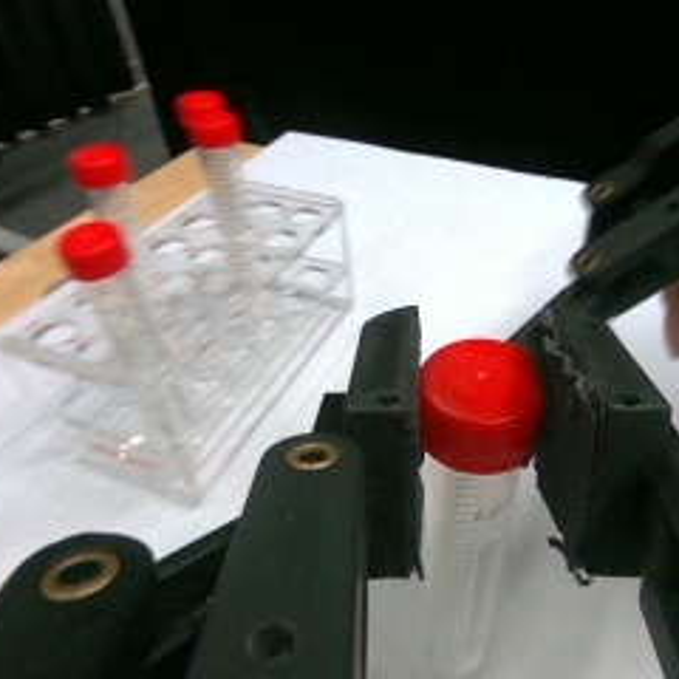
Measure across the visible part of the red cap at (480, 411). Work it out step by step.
Physical size ≈ 1.9 cm
Edges: (480, 340), (480, 473)
Apparent size = 473 - 340 = 133 px
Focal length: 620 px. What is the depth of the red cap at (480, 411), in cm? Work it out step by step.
Depth = focal length * physical size / apparent size = 620 * 1.9 / 133 = 8.9 cm
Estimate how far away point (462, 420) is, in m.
0.080
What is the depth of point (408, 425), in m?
0.074
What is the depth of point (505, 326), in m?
0.359
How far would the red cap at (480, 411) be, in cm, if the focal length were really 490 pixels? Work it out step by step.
Depth = focal length * physical size / apparent size = 490 * 1.9 / 133 = 7.0 cm
